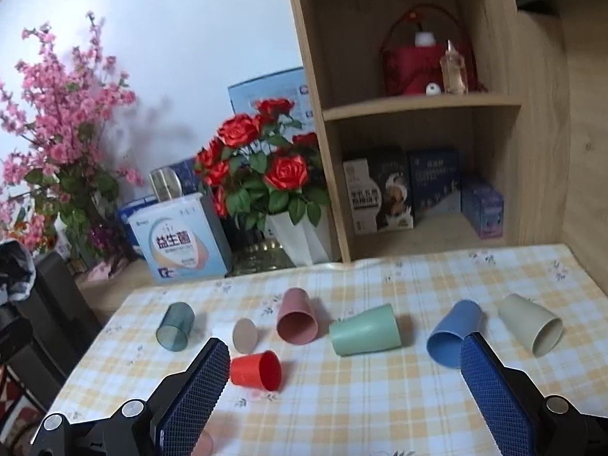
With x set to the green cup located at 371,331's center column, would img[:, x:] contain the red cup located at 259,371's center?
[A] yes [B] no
B
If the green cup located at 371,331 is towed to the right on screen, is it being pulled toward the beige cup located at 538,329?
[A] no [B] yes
B
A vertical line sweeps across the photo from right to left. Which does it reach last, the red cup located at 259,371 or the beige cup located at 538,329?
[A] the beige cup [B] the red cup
B
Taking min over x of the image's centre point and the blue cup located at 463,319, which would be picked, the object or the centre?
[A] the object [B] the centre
B
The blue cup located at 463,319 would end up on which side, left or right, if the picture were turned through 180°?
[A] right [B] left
B
